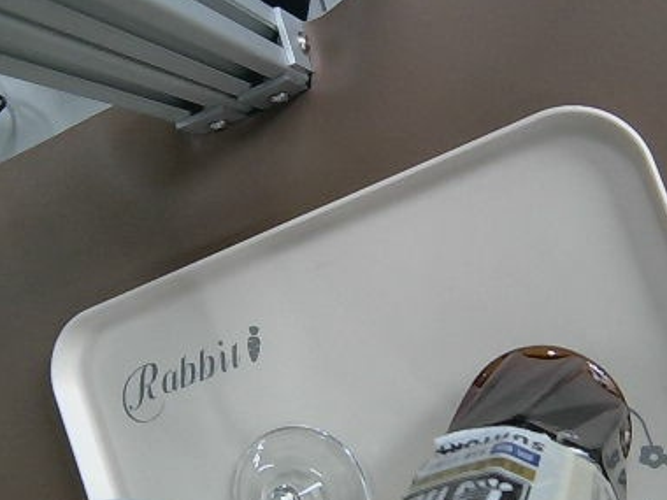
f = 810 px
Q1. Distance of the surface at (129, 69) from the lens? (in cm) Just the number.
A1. 30.1

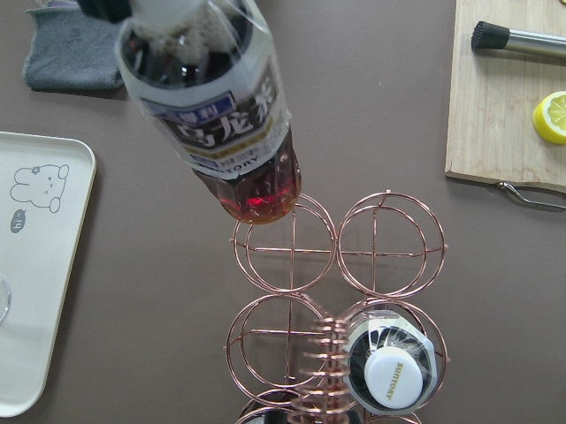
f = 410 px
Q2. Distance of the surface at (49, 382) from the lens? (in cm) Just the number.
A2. 43.3

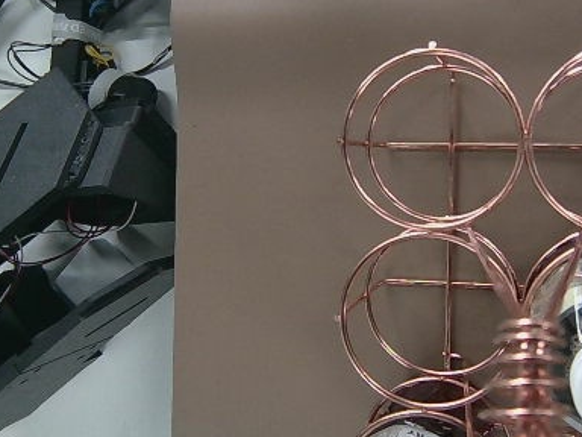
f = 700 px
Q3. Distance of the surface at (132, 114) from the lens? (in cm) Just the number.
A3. 52.1

